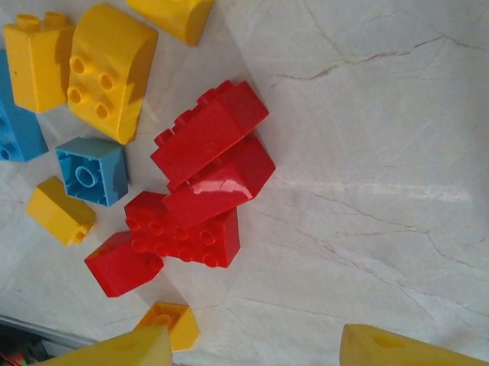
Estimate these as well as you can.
Q1. To get farther from the red lego at (x=119, y=269), which way should the gripper slide sideways in the camera's view, left or right?
A1. right

Q2. If the red studded plastic brick at (x=210, y=243) were knocked directly away from the red lego at (x=119, y=269), would it slide toward the left or right edge of the picture?
A2. right

